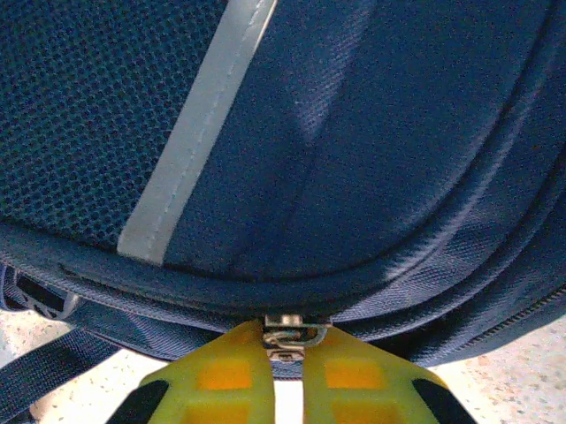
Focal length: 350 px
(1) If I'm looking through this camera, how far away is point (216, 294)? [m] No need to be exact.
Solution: I'd say 0.07 metres.
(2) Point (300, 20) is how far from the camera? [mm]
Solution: Roughly 79 millimetres from the viewpoint.
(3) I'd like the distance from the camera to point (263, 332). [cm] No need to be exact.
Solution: 8 centimetres.
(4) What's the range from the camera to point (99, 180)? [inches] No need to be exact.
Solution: The camera is 3 inches from point (99, 180).
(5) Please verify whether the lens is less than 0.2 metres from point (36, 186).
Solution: Yes
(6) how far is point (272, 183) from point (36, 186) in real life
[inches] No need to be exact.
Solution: That's roughly 2 inches.
